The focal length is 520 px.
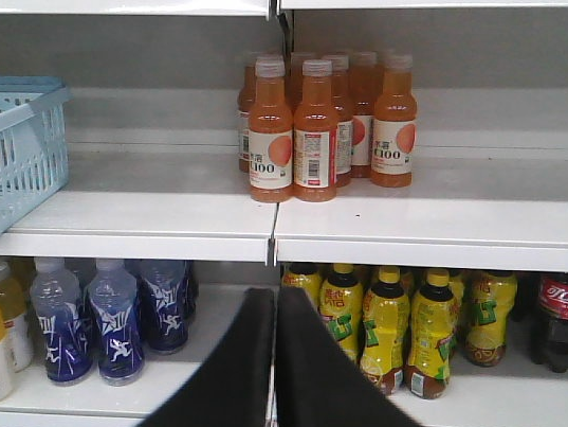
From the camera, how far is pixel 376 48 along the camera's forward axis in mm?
908

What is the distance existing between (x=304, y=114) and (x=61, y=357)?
53.1 centimetres

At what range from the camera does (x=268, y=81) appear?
704 mm

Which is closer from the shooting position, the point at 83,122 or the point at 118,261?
the point at 118,261

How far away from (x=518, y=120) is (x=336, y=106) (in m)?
0.377

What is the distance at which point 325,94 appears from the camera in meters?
0.718

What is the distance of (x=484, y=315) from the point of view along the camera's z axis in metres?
0.845

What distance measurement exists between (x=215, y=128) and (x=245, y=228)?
1.114 ft

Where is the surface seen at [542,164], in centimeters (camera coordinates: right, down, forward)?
(44.3, -8.4, 91.1)

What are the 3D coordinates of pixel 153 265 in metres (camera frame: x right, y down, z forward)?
(-0.212, 0.084, 0.851)

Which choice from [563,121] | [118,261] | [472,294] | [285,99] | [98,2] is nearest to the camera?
[98,2]

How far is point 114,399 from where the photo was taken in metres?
0.816

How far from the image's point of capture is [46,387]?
840mm

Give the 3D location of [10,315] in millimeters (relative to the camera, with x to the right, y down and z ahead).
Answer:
(-424, 157, 814)

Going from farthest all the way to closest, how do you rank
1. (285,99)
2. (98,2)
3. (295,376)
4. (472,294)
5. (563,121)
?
(563,121) > (472,294) > (285,99) > (98,2) > (295,376)

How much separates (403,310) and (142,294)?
42.0cm

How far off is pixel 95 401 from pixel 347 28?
73.1 centimetres

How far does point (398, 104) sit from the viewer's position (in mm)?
777

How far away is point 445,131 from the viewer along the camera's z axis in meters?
0.946

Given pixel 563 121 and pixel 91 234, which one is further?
pixel 563 121

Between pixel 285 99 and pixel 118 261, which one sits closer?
pixel 285 99

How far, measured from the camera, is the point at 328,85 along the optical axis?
0.717 m

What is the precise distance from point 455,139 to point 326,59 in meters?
0.333
